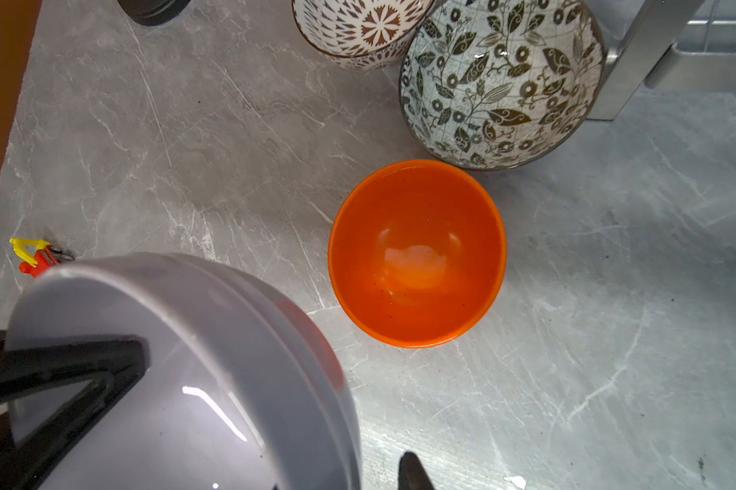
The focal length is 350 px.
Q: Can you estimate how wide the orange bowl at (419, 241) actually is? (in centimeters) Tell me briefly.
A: The real-world width of the orange bowl at (419, 241) is close to 11.0cm.
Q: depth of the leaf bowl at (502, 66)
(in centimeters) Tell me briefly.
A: The leaf bowl at (502, 66) appears at a camera distance of 25.3cm.
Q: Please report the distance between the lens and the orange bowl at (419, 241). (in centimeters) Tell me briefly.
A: The orange bowl at (419, 241) has a depth from the camera of 25.5cm.
